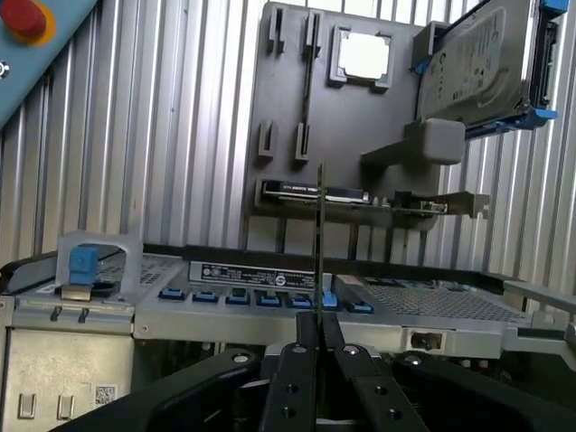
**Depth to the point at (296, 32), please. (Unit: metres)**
Approximately 0.362m

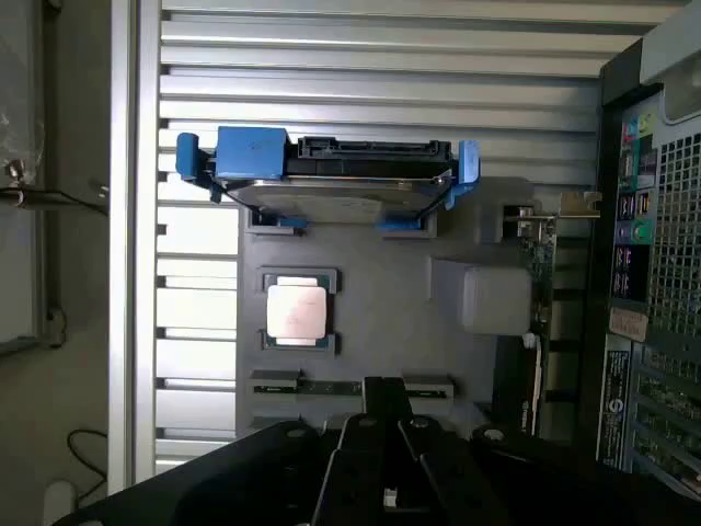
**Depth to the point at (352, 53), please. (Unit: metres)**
Approximately 0.322m

